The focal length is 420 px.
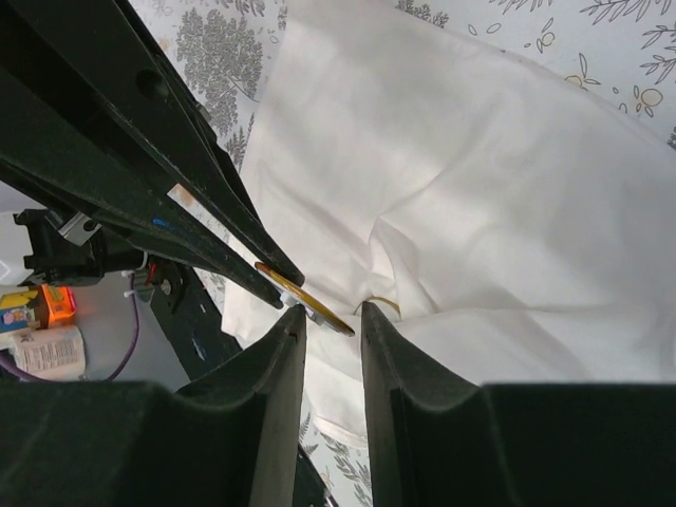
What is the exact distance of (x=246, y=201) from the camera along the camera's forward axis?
0.16 metres

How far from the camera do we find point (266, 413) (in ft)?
0.22

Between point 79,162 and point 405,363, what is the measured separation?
10.7 cm

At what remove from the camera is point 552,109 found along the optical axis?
0.667 feet

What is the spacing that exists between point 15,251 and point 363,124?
0.37m

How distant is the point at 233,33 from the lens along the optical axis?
14.62 inches

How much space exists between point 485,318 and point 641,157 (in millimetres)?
103

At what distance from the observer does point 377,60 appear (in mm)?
269

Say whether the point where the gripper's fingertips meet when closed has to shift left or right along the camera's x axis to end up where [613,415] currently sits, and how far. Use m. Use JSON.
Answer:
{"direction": "right", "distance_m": 0.023}

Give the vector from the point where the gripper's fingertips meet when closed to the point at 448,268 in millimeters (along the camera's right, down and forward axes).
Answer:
(68, -13, 101)

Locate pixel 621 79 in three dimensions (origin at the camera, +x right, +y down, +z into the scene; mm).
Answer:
(128, -81, 186)

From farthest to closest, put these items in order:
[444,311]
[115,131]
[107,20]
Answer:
[444,311], [115,131], [107,20]

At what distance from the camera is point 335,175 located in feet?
1.01

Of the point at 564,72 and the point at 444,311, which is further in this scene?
the point at 444,311

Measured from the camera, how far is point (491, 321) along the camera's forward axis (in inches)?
8.71

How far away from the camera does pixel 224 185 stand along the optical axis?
136 mm

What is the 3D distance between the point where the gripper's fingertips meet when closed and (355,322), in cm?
14.9

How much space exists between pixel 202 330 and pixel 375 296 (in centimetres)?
27.6

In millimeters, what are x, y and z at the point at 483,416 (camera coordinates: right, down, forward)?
(12, 14, 35)

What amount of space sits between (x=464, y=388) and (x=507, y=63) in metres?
0.20

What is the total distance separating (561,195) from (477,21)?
10.6 cm

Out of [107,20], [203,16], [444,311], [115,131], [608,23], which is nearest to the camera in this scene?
[107,20]

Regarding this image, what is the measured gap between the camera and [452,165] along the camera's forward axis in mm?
242

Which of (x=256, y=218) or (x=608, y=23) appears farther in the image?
(x=608, y=23)

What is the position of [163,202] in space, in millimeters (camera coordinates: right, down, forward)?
(-55, -17, 129)

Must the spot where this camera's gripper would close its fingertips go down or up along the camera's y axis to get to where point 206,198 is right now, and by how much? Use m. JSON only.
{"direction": "up", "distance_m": 0.039}

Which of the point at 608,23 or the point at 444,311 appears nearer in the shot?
the point at 608,23
